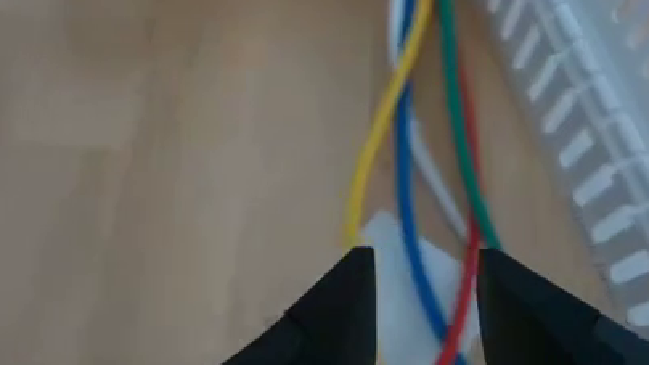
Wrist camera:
Note to self: check how much farther the spot at (26, 47) is from the camera than the spot at (243, 335). Round it. roughly 4 centimeters
Note to self: check how much farther the spot at (331, 76) is from the camera than the spot at (405, 253). Round it. roughly 3 centimeters
I want to know how far the spot at (257, 174) is from the camera. Round it. roughly 21 centimeters
Tell me the distance from the viewpoint to the spot at (429, 158). Round it. roughly 21 centimeters
Please report the distance between the lens and the spot at (291, 219). Round it. roughly 20 centimeters
I need the actual distance from the spot at (257, 174) to the spot at (429, 158), not the on-screen one. Round it. roughly 7 centimeters
Estimate the distance that separates the spot at (26, 47) and the spot at (243, 335). Round it. roughly 15 centimeters
